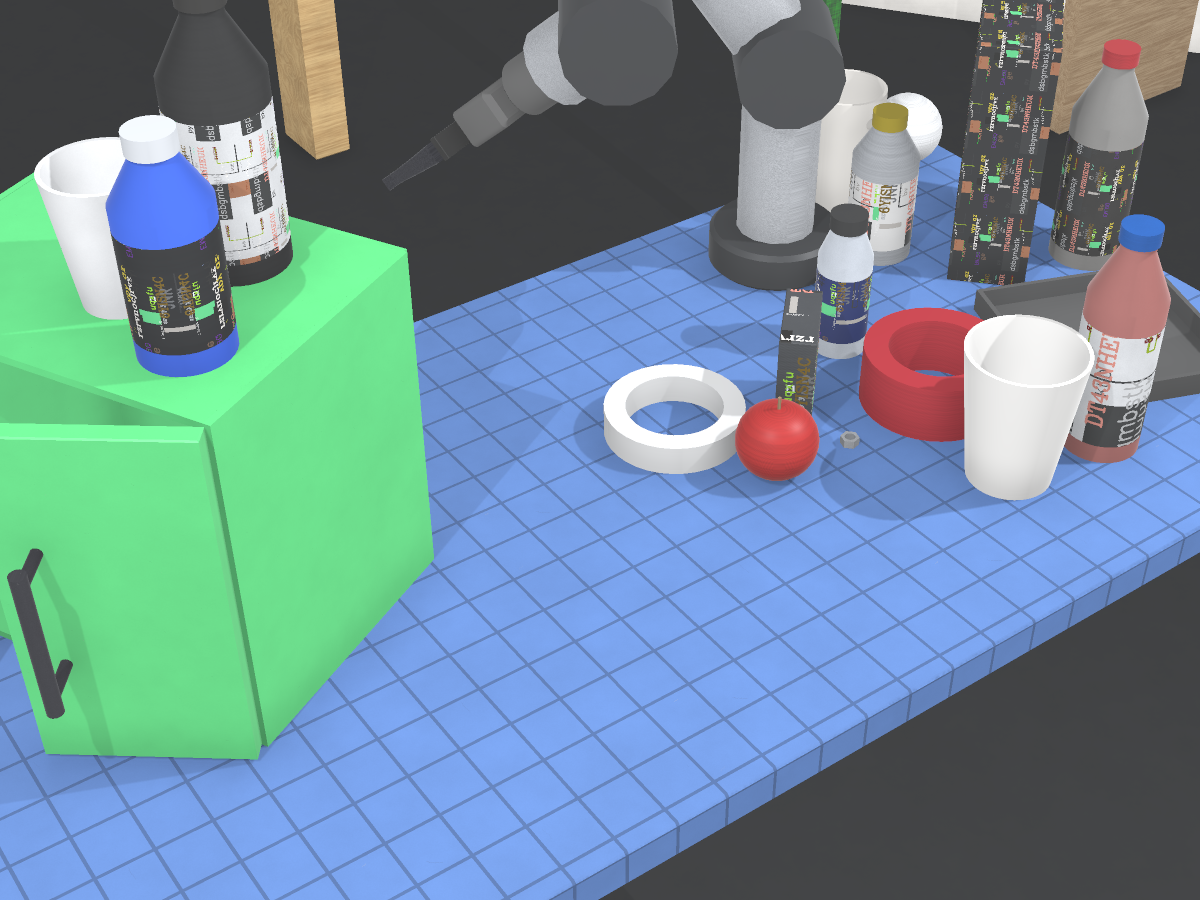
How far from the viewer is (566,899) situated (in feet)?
3.417

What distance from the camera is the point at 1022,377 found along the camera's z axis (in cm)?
132.4

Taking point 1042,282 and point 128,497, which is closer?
point 128,497

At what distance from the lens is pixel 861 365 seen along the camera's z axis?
140.1cm

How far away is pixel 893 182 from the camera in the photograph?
1514 millimetres

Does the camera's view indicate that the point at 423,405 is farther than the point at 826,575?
Yes

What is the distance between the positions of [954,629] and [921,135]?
0.628 metres

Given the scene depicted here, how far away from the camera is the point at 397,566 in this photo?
1215mm

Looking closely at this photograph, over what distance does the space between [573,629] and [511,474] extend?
0.176m

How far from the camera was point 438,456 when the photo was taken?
4.450 feet

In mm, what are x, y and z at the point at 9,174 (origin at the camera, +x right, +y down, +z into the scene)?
(-1195, -558, 3586)

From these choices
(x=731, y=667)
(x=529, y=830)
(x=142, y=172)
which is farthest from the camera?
(x=731, y=667)

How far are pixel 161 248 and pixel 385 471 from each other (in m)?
0.261

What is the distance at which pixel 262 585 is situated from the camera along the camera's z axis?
1062 mm

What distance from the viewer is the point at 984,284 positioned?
154.0 cm

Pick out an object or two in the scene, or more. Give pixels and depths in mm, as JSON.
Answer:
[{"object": "bottle", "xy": [886, 182], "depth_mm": 1514}]

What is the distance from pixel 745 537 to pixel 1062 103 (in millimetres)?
2623

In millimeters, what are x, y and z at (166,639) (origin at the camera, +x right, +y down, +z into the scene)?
(-257, 112, 1049)
